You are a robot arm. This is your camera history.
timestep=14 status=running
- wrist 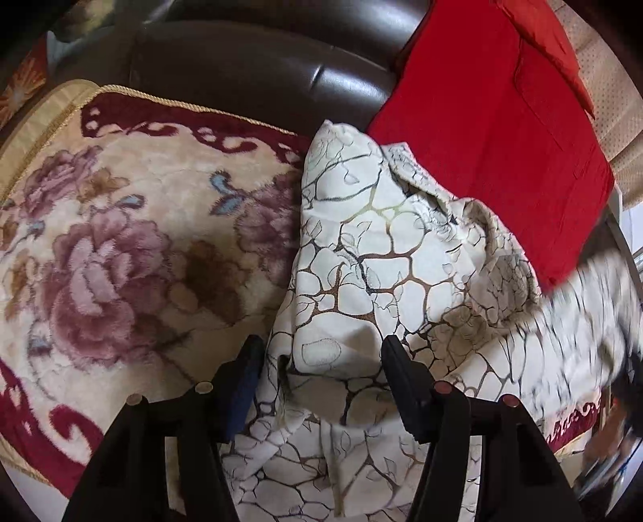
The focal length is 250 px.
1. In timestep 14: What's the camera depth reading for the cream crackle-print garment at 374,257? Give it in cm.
17.3
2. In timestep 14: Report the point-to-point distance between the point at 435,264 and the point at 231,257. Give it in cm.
18.0
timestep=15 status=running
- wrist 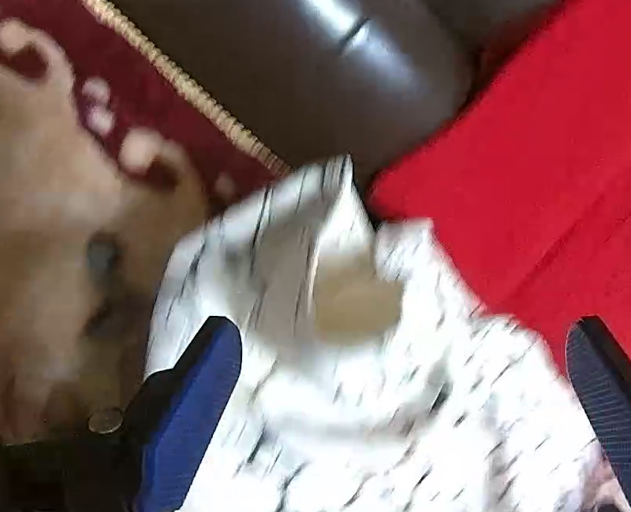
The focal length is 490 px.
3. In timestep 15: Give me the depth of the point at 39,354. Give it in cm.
18.7
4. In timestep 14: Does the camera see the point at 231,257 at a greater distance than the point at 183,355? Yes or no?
yes
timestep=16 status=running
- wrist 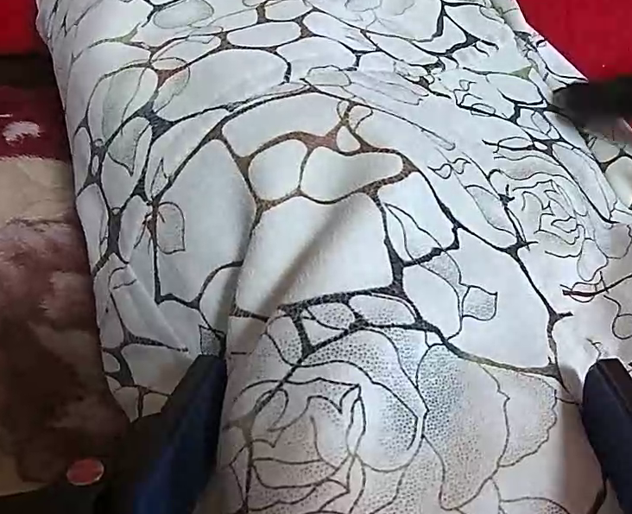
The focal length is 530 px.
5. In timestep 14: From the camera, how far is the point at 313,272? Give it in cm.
14.7
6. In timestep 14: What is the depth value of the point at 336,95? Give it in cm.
26.6
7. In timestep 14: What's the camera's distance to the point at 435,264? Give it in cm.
20.1
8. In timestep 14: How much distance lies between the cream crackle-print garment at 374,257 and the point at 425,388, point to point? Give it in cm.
11.2
